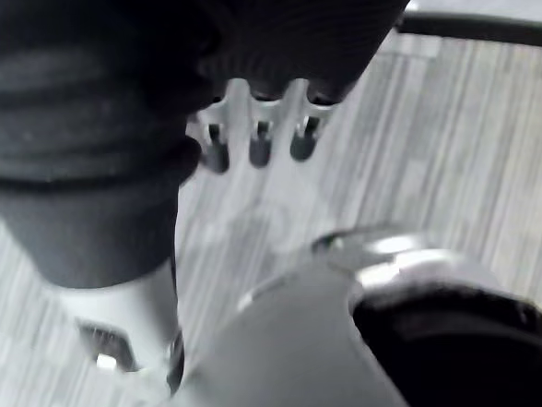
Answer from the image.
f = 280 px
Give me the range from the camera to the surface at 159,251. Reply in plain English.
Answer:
I'd say 7.3cm.
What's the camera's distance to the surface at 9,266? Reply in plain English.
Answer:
78.2cm from the camera.
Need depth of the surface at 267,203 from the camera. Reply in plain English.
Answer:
About 63.3cm.
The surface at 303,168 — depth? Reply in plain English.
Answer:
Roughly 62.9cm.
